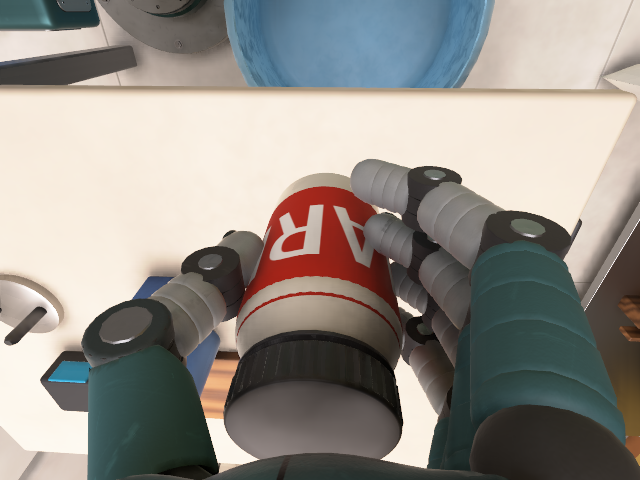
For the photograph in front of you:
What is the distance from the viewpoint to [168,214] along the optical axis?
1.341 feet

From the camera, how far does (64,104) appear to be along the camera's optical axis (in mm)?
343

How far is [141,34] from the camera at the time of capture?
0.986m

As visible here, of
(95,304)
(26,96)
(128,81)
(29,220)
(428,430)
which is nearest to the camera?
(26,96)

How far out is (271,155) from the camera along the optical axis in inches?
14.16

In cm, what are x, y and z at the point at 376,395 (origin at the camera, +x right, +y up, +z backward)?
(1.4, -3.9, -8.5)

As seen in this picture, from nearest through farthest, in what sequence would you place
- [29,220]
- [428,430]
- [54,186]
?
[54,186], [29,220], [428,430]

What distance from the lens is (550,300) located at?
5.7 cm

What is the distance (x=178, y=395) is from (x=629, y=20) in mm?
1393

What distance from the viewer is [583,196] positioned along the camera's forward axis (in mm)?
365

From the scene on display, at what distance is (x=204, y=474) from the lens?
0.069 meters

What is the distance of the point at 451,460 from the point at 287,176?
1.094 feet

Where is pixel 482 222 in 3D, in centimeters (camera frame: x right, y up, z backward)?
(4.0, 0.4, -8.2)

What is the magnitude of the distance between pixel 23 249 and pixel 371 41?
3.187ft

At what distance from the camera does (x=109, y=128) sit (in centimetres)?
35.4

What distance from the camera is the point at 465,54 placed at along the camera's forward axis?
767 mm

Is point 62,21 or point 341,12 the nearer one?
point 62,21

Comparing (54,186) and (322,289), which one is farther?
(54,186)

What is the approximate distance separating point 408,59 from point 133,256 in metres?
0.946

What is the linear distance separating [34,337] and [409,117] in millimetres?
664

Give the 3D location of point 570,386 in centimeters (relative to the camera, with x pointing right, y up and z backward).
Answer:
(3.3, -1.9, -4.4)

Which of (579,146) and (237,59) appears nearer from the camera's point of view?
(579,146)

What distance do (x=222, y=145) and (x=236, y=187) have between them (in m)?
0.049
